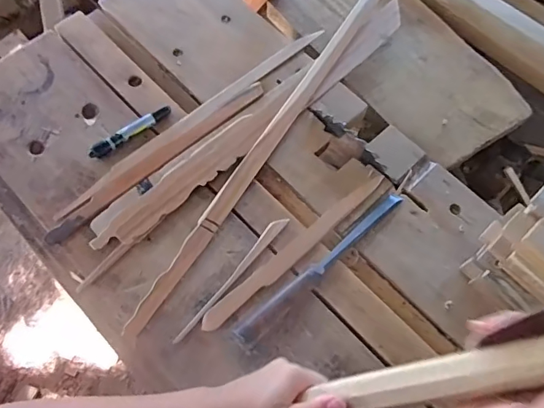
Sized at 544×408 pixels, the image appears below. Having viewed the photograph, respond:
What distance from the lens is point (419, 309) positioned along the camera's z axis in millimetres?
616

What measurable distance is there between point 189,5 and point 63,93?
0.256 meters

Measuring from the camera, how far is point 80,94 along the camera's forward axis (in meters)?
0.723

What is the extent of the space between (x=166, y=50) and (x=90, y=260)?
363 millimetres

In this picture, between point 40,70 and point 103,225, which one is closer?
point 103,225

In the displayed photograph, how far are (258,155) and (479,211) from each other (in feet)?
1.057

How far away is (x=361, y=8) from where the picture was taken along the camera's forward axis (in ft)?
2.608

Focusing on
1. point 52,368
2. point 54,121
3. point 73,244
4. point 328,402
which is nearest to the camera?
point 328,402

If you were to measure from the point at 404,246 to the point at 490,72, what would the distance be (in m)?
0.387

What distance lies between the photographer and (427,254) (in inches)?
25.17

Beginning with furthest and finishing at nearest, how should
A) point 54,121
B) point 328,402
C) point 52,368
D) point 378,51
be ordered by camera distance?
point 52,368
point 378,51
point 54,121
point 328,402

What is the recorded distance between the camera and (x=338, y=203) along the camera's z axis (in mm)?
663

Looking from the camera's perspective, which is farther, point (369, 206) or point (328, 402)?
point (369, 206)

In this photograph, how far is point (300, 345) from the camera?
596 mm

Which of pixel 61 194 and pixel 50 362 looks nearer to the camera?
pixel 61 194

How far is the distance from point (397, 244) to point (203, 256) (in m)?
0.266

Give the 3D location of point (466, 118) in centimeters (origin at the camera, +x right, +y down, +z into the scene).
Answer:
(31.8, -14.0, 76.8)

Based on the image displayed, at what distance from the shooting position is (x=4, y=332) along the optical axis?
1352 millimetres

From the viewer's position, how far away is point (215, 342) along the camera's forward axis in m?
0.593

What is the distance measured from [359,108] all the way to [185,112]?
0.273 metres

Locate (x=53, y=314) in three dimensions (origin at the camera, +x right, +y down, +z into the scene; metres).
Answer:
(-0.645, 0.326, 1.387)

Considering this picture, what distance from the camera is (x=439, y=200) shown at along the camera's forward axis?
26.61 inches

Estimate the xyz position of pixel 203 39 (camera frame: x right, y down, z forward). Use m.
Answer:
(-0.114, -0.273, 0.778)
